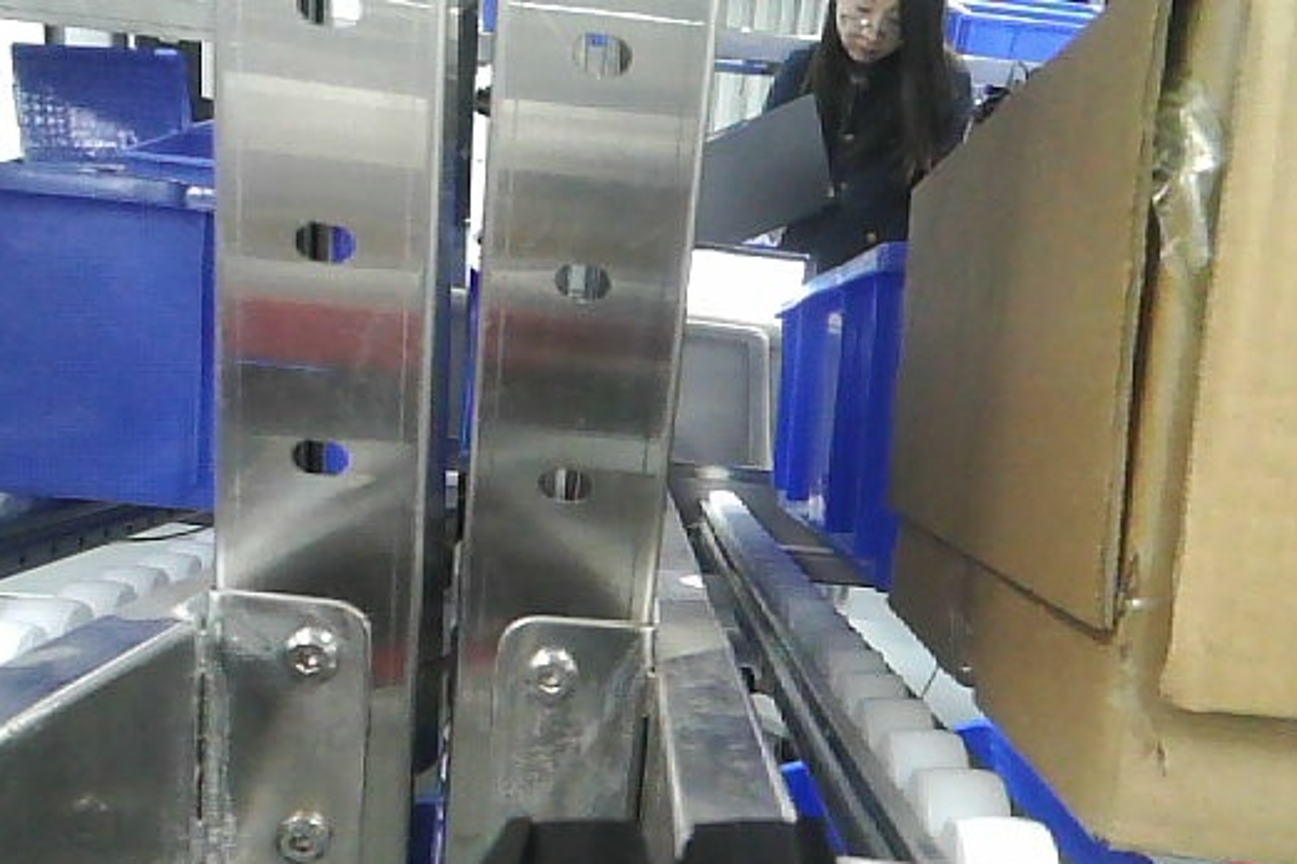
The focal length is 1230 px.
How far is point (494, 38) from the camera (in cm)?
27.1
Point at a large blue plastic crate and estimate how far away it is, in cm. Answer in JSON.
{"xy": [46, 297], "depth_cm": 67.0}
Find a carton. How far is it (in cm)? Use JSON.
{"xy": [1181, 471], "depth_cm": 27.6}
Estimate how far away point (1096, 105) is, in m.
0.328
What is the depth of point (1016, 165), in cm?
42.2
